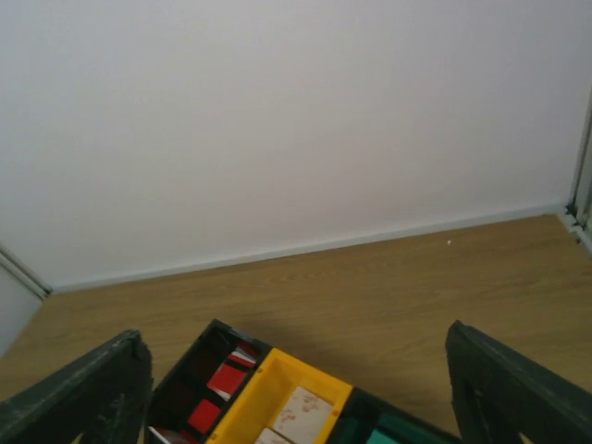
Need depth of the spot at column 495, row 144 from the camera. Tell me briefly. Roughly 561 mm from the viewpoint.
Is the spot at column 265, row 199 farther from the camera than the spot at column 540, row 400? Yes
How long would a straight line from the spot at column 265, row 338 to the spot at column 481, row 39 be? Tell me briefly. Approximately 530 mm.
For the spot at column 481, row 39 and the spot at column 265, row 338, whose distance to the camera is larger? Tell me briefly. The spot at column 265, row 338 is farther.
